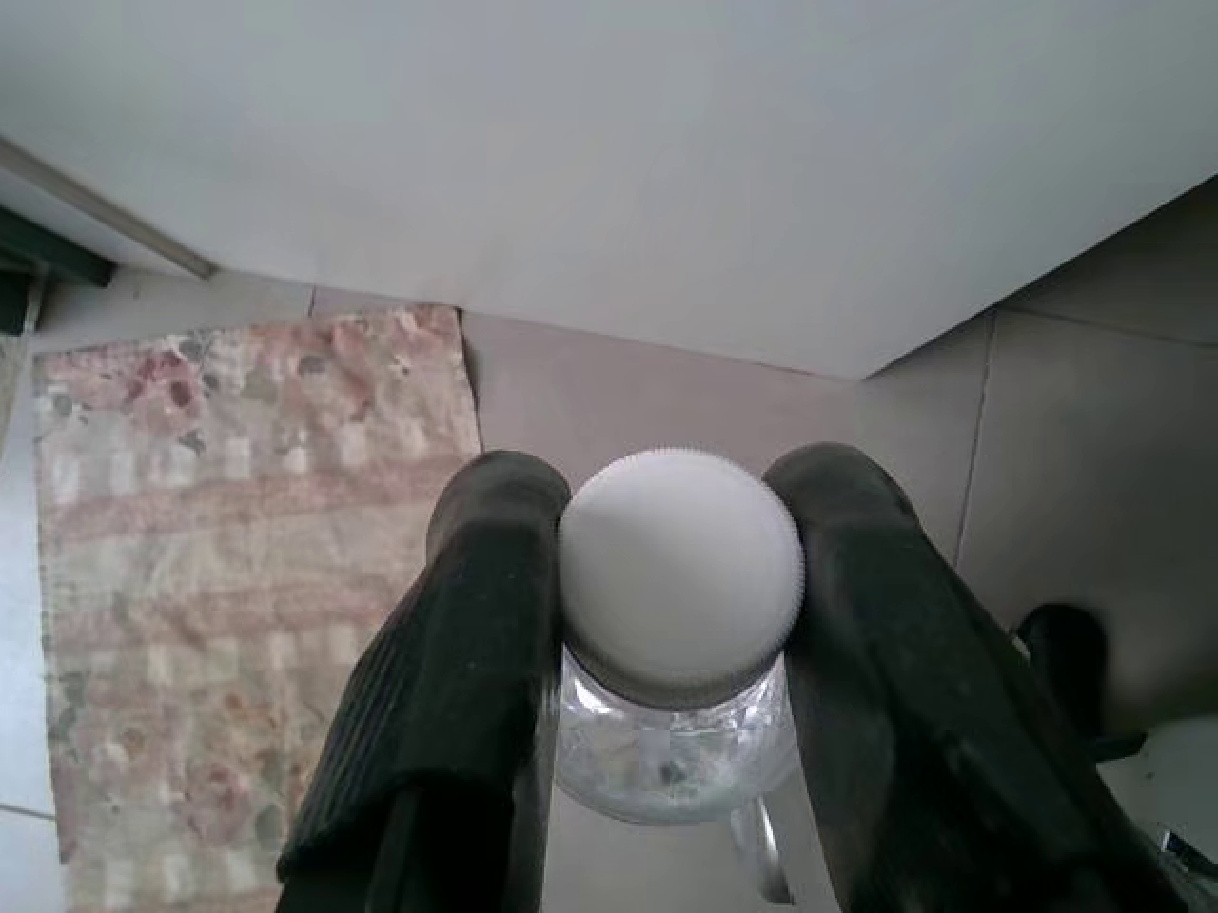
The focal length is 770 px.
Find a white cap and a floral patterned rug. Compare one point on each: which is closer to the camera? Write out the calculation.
White cap: at (678, 546), depth ≈ 7.8 cm
Floral patterned rug: at (242, 480), depth ≈ 67.0 cm
Depths: 7.8 < 67.0
Closer: white cap
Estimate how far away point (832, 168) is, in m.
0.287
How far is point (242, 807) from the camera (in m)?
0.652
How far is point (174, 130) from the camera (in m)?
0.371
